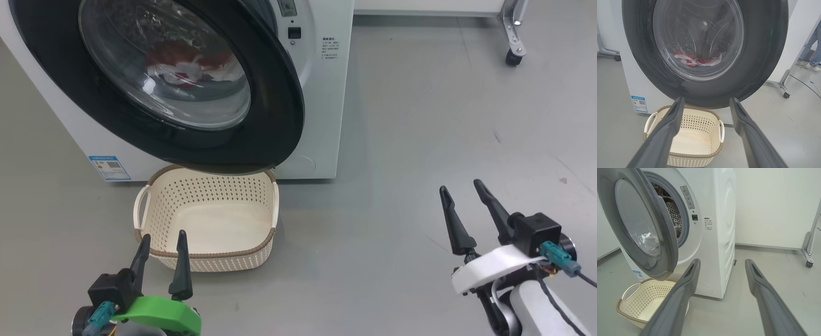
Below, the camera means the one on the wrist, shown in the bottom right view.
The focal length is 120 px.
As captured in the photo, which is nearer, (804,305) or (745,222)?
(804,305)

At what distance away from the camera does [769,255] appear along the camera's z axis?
1.034 m

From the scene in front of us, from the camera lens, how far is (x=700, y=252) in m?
0.513

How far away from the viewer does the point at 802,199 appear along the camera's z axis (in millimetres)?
760

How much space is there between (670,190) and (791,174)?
2.583 ft

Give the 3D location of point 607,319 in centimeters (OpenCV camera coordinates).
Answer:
(-55.6, 36.8, 60.8)

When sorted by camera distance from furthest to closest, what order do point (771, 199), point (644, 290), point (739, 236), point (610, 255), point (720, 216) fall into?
point (610, 255), point (739, 236), point (771, 199), point (644, 290), point (720, 216)

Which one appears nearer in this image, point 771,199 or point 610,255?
point 771,199

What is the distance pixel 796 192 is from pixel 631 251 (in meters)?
1.085

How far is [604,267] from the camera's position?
1106 mm

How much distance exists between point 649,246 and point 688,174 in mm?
381

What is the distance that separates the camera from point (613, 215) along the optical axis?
559mm

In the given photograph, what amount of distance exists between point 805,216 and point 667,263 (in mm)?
999

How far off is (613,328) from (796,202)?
1.358 m

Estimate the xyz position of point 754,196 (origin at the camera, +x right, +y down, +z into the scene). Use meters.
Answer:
(0.338, -0.419, 0.856)

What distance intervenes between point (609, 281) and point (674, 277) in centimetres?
64.7

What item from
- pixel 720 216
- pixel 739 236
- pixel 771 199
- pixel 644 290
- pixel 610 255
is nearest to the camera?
pixel 720 216

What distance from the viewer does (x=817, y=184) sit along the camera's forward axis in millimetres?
690

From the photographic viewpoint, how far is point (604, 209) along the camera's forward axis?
54.1cm

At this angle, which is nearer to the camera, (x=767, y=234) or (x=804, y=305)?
(x=804, y=305)

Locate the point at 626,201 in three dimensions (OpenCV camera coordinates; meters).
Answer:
(-0.370, -0.227, 0.547)

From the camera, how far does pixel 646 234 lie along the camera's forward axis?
0.615m

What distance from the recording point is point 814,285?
656 mm
